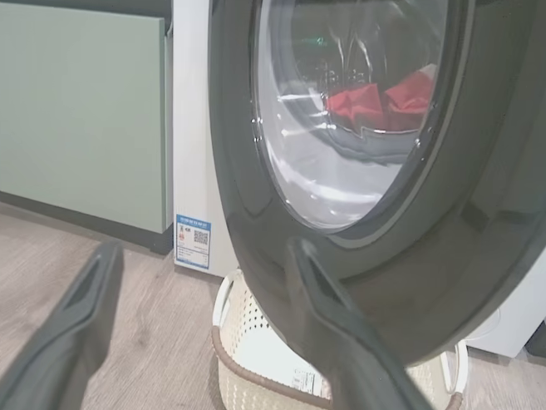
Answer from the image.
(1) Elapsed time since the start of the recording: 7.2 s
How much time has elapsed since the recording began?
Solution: 7.2 seconds.
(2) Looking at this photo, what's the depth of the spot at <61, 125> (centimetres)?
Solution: 73.1 centimetres.
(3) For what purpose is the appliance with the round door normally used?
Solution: Washing or drying laundry.
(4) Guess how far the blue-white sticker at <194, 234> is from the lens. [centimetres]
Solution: 76.9 centimetres.
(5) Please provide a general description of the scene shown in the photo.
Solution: A front-loading laundry appliance stands on a wood-look floor with its round door open, and red fabric is visible through the glass. A cream basket with handles sits below the door, and a pale green panel is to the left. Two dark gripper fingers extend into the view from the bottom.
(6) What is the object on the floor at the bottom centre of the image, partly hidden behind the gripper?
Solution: A cream-coloured basket with handles.
